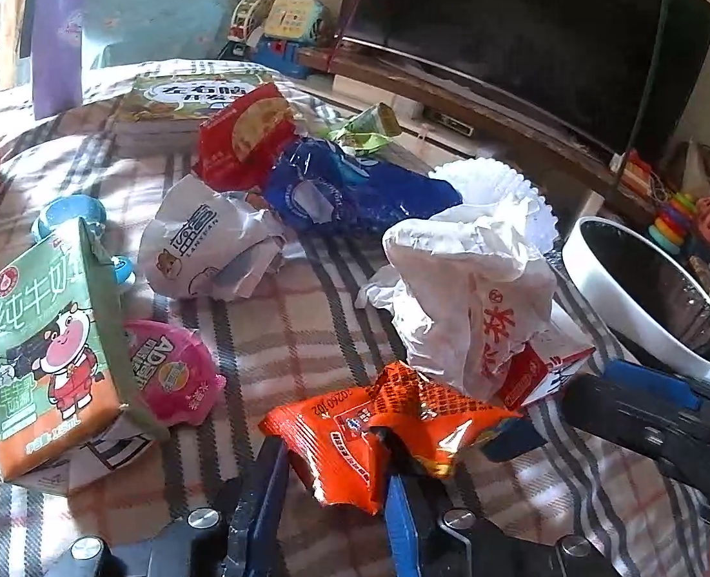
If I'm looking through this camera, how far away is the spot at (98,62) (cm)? 108.6 centimetres
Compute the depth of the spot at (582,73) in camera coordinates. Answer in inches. 37.7 inches
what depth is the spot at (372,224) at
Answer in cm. 20.5 centimetres
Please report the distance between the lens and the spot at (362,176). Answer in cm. 19.7 centimetres
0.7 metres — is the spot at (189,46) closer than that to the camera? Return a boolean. false
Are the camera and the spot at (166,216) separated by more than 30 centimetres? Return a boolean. false
